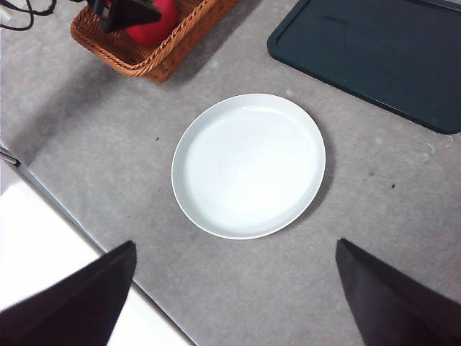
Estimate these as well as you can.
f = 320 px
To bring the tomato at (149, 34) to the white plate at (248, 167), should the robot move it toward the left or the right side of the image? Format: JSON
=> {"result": "right"}
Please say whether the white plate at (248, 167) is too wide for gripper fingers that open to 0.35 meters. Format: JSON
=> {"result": false}
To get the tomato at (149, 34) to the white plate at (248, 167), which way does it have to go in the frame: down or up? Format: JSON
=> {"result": "down"}
